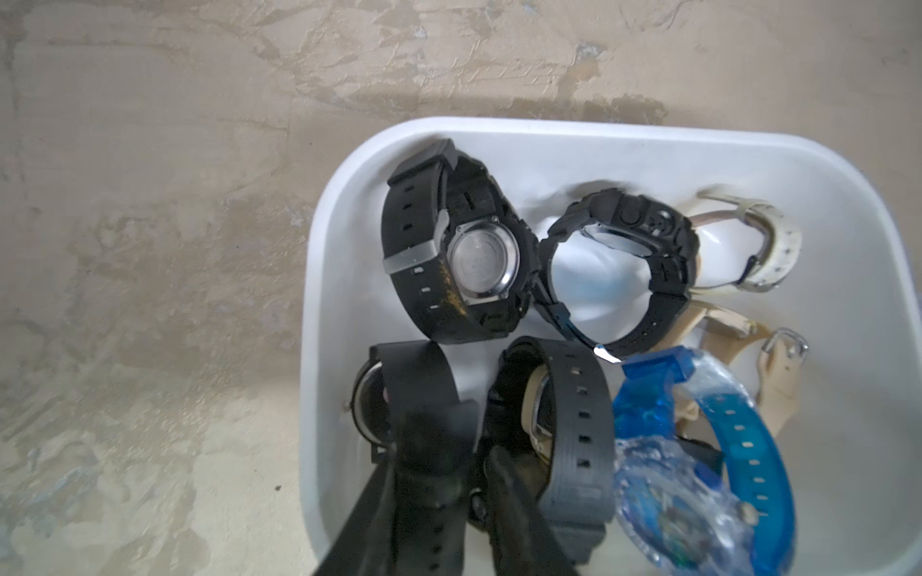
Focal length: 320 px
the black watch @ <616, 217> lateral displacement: Right by 3.0 in.
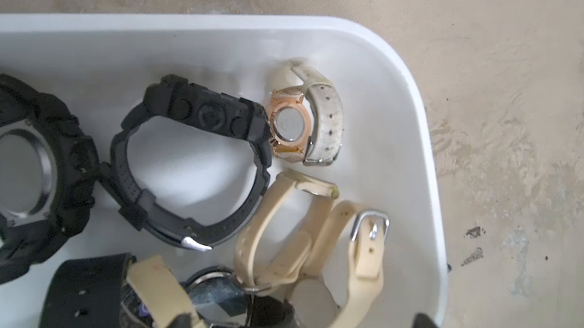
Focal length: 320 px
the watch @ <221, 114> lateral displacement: Left by 1.3 in.
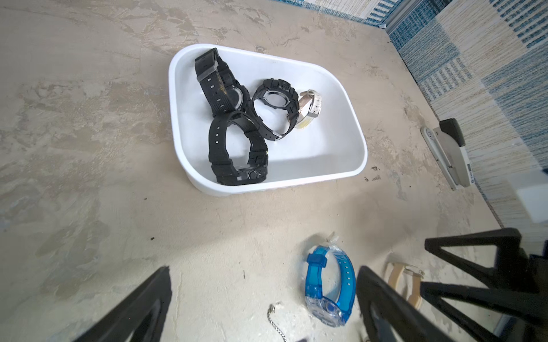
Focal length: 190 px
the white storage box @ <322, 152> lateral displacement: Right by 3.7 in.
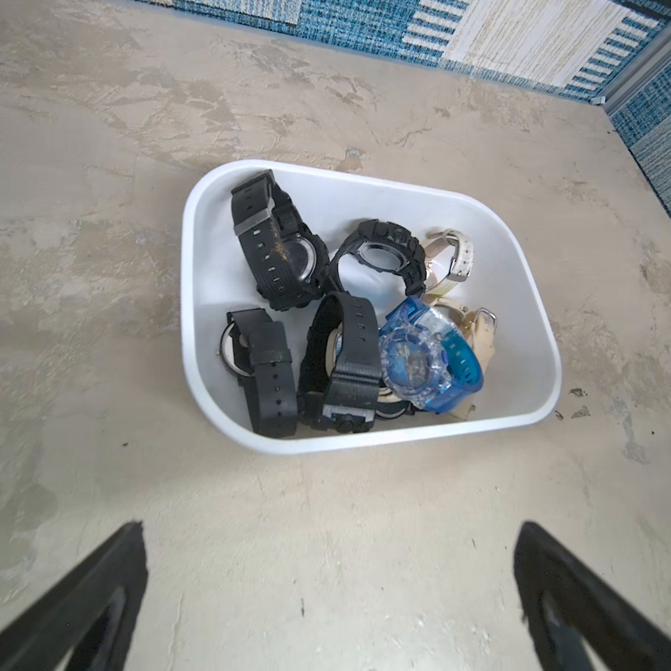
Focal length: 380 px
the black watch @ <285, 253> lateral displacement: Left by 1.0 in.
